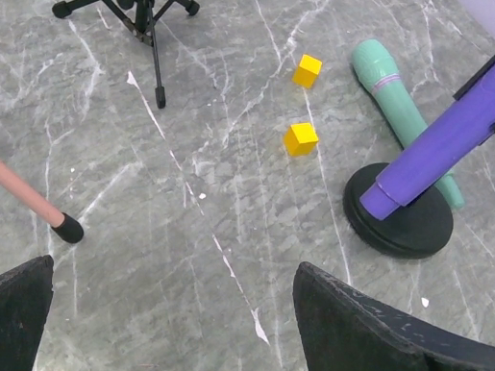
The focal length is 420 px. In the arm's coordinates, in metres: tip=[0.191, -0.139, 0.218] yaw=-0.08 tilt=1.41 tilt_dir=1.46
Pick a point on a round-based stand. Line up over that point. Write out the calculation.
Round-based stand: pixel (412, 234)
Going straight down, the gripper lands at: (124, 367)
Offset right in the image ~ 0.274 m
Offset up in the image ~ 0.135 m
Image right, in the arm's axes = (cos(yaw), sin(yaw)) = (cos(-0.08), sin(-0.08)) = (0.997, -0.080)
Image up, in the arm's axes = (-sin(yaw), cos(yaw)) = (0.080, 0.997)
Move = offset right * image right + offset up * image up = 0.274 * (0.997, -0.080) + 0.135 * (0.080, 0.997) = (0.284, 0.113) m
Goal = tip + move = (0.191, -0.139) + (0.284, 0.113) = (0.475, -0.026) m
Length of the move = sqrt(0.284**2 + 0.113**2) = 0.306 m
Lined up before moving (within 0.02 m)? 0.306 >= 0.02, so no
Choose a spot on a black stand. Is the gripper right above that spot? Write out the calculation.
Black stand: pixel (140, 28)
Going straight down, the gripper lands at: (124, 367)
Offset right in the image ~ -0.018 m (measured parallel to the ground, though from here the point appears right of the landing spot)
Offset up in the image ~ 0.362 m
Image right, in the arm's axes = (cos(yaw), sin(yaw)) = (cos(-0.08), sin(-0.08)) = (0.997, -0.080)
Image up, in the arm's axes = (-sin(yaw), cos(yaw)) = (0.080, 0.997)
Move = offset right * image right + offset up * image up = -0.018 * (0.997, -0.080) + 0.362 * (0.080, 0.997) = (0.011, 0.362) m
Goal = tip + move = (0.191, -0.139) + (0.011, 0.362) = (0.202, 0.223) m
Length of the move = sqrt(0.011**2 + 0.362**2) = 0.362 m
Lined up (within 0.02 m)? 0.362 >= 0.02, so no
